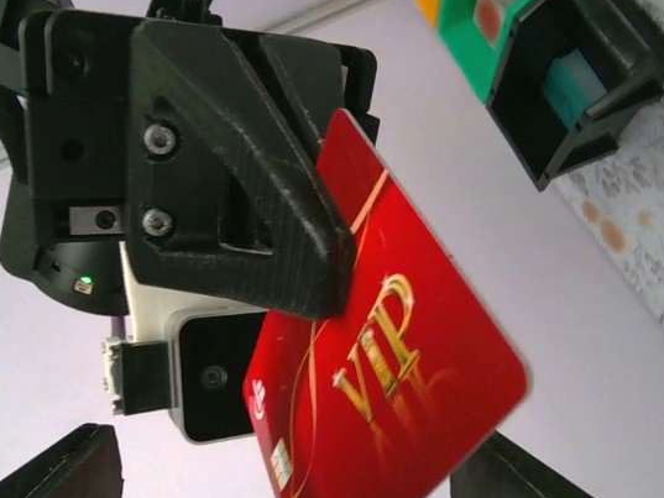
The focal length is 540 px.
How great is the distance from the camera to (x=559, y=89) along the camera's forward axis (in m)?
0.590

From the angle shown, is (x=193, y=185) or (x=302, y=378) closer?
(x=302, y=378)

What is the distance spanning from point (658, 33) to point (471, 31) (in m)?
0.244

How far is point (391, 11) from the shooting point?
91.6cm

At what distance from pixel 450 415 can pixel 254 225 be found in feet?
0.289

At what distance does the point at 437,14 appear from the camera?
2.160 feet

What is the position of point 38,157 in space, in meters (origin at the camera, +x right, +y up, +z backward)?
(-0.077, 0.024, -0.134)

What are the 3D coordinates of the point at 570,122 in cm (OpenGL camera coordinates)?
(25.0, 13.3, -59.3)

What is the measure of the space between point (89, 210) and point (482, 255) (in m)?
0.606

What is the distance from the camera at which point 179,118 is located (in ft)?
0.399

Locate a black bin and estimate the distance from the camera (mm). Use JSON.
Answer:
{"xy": [592, 67], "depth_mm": 549}

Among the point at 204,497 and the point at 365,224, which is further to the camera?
the point at 204,497

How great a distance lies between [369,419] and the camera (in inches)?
3.29

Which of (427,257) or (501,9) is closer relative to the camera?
(427,257)

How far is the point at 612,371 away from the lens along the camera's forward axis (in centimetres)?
61.5

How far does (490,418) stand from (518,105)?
615 mm

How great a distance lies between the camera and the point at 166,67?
4.40 inches

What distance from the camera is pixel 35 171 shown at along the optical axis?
135mm
